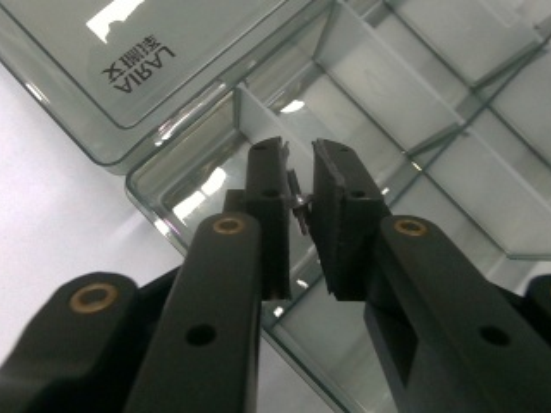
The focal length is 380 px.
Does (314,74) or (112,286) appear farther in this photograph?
(314,74)

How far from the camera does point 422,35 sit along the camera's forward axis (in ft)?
0.58

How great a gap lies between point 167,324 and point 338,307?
111 mm

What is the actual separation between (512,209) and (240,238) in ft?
0.39

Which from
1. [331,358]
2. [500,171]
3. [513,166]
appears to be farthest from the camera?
[513,166]

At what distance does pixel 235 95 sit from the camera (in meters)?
0.13

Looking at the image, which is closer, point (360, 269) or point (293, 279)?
point (360, 269)

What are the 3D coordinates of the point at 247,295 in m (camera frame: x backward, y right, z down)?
(-0.062, -0.005, 0.015)

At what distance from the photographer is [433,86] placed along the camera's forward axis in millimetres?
177

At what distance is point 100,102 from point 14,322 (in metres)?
0.09

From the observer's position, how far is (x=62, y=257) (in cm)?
14.8

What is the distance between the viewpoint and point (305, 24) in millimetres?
140

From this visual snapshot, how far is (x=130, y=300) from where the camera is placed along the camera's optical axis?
0.06 meters

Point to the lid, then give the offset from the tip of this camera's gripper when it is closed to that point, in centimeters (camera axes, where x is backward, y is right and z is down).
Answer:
(126, 52), offset (-3.7, -6.3, -5.5)

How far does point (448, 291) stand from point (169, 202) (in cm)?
11.8

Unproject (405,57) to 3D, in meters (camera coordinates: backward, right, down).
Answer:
(-0.177, 0.062, -0.071)

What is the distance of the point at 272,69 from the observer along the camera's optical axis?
0.17m

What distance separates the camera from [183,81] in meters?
0.14
